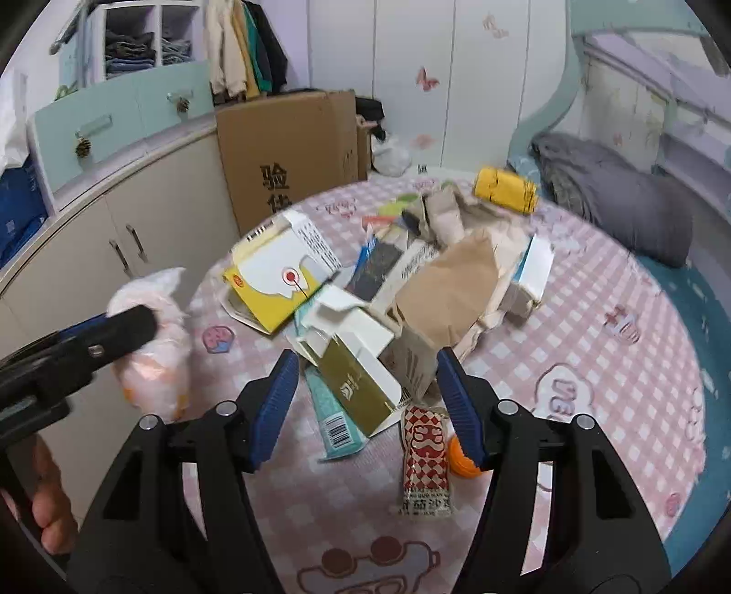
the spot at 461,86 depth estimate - 1.142 meters.
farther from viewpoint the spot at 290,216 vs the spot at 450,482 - The spot at 290,216.
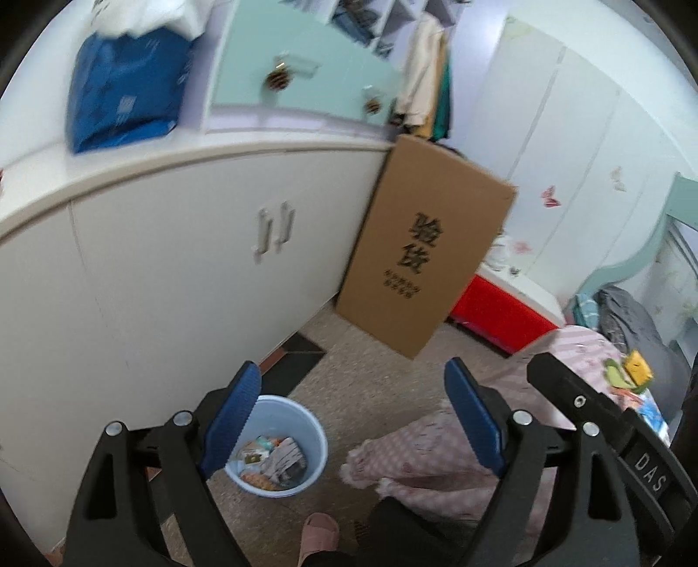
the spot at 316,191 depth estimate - 0.619 meters.
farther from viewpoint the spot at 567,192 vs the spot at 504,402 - The spot at 567,192.
